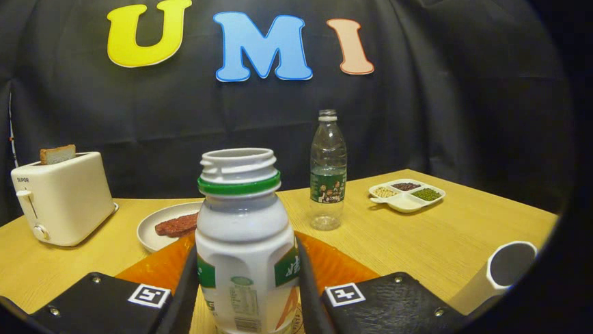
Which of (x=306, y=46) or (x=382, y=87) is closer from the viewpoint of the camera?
(x=306, y=46)

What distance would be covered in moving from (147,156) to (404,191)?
0.683 m

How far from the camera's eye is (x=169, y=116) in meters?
0.543

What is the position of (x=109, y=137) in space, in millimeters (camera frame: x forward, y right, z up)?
(473, -529, 86)

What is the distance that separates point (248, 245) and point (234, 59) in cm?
66.9

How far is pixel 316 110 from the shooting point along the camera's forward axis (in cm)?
72.6

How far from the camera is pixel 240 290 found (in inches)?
3.66

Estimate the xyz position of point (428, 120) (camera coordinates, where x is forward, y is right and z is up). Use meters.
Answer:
(0.801, 0.564, 0.199)

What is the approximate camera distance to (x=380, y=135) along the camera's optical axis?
33.67 inches

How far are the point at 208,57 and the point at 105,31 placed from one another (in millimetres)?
399

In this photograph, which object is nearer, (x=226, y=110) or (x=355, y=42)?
(x=226, y=110)

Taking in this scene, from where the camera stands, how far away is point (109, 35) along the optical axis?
0.397 meters

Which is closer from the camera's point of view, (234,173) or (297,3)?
(234,173)

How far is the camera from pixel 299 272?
11.0 cm

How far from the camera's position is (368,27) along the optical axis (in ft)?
2.488

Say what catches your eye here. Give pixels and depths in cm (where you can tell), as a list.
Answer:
- white juice bottle (246, 253): 9.1 cm
- bread slice (56, 154)
- cream toaster (61, 202)
- white plate (149, 235): 27.5 cm
- white cup (509, 270)
- divided snack dish (407, 196): 45.1 cm

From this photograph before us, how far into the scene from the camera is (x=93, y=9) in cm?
32.4

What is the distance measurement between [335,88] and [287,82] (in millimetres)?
182
